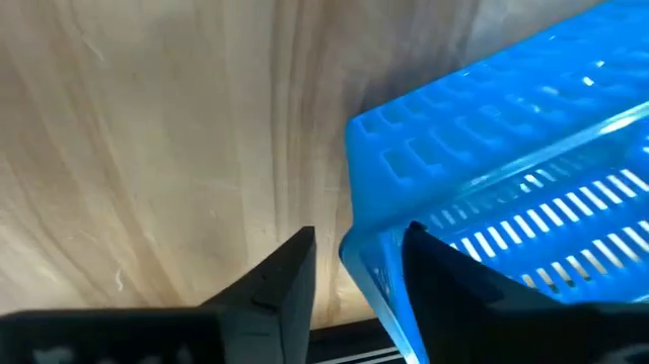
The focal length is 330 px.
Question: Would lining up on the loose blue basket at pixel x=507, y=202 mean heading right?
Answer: yes

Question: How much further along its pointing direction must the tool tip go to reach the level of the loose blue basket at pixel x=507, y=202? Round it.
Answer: approx. 5 cm

